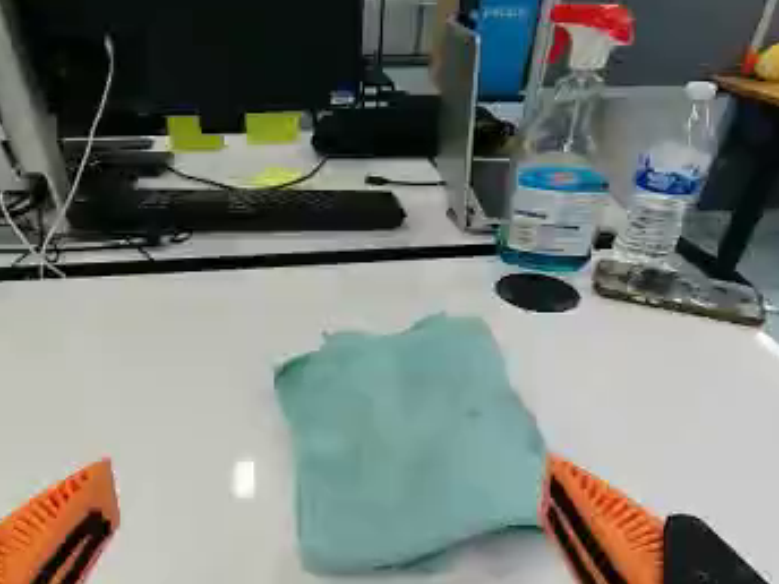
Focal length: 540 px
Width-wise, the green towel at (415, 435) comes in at 17.9 cm.
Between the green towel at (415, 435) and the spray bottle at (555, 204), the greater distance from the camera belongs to the spray bottle.
